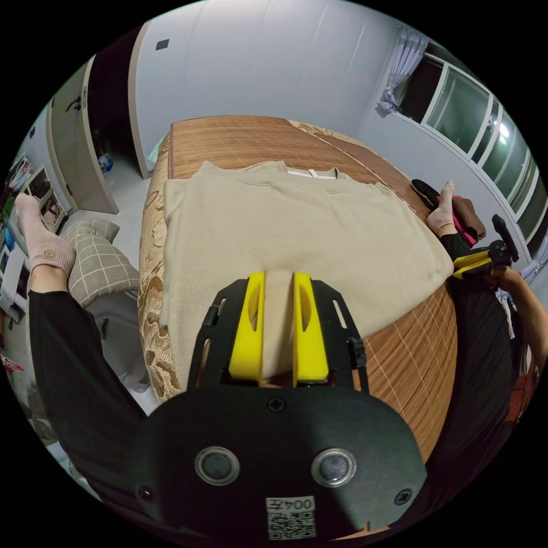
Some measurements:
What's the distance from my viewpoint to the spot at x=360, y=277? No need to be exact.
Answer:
Roughly 20 centimeters
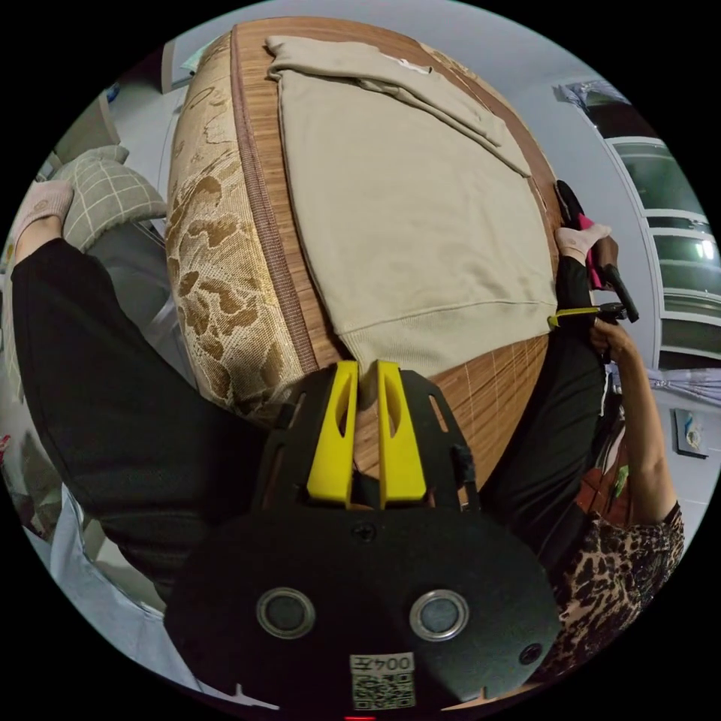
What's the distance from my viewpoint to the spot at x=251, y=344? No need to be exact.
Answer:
Roughly 16 centimeters
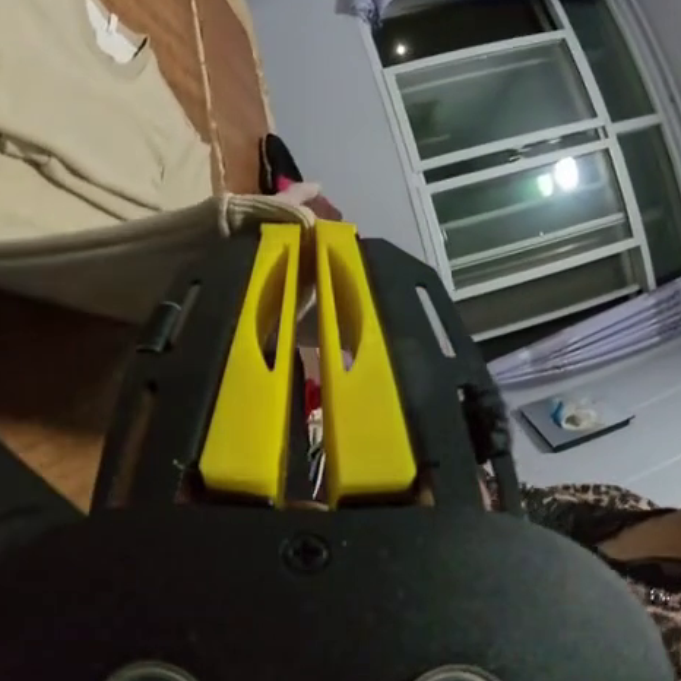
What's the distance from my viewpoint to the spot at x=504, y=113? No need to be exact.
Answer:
Roughly 238 centimeters
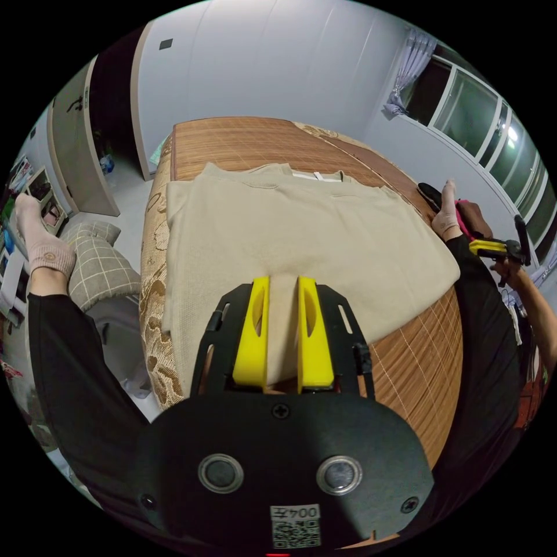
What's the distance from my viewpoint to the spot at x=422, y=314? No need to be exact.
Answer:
Roughly 24 centimeters
